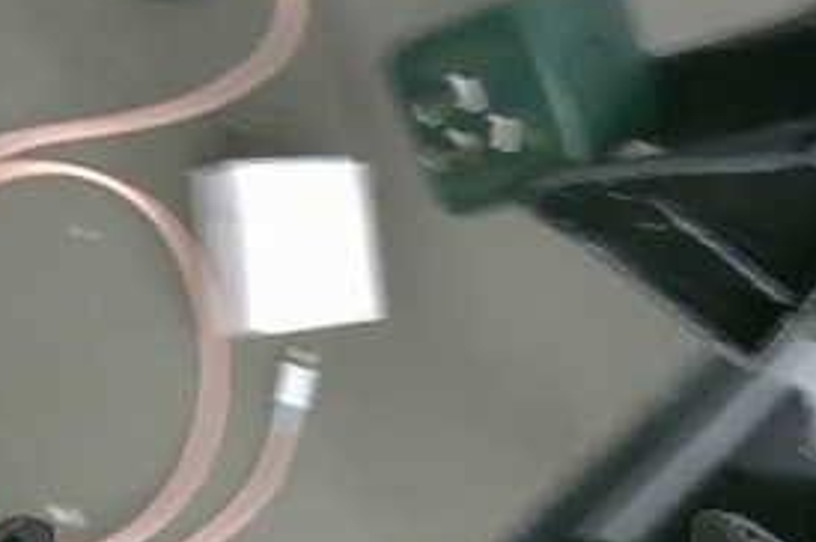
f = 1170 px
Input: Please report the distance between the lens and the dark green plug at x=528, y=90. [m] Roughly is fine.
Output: About 0.32 metres from the camera.
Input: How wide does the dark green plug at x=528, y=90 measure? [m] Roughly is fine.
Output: About 0.05 metres, judging by the image.
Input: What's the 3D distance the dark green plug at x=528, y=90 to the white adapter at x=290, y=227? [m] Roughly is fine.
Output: Just about 0.10 metres.
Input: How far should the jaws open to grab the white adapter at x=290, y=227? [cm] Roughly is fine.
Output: 6 centimetres wide.
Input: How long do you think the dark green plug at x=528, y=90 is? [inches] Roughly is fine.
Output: About 3 inches.
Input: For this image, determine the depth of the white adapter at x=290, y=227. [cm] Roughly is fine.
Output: I'd estimate 39 centimetres.
